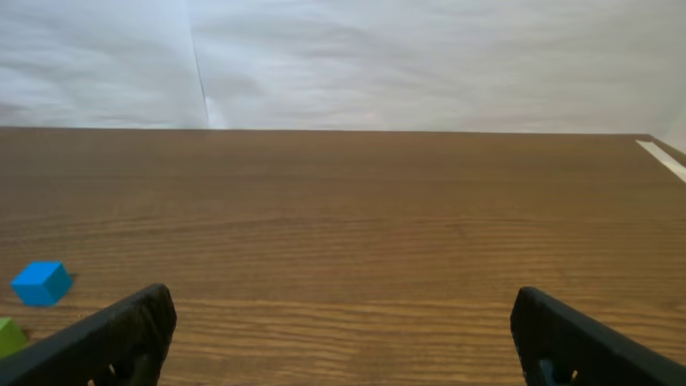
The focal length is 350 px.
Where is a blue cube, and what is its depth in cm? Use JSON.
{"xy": [42, 283], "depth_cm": 29.3}
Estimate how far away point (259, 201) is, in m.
0.447
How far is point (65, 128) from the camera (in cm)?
63.8
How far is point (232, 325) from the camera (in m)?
0.292
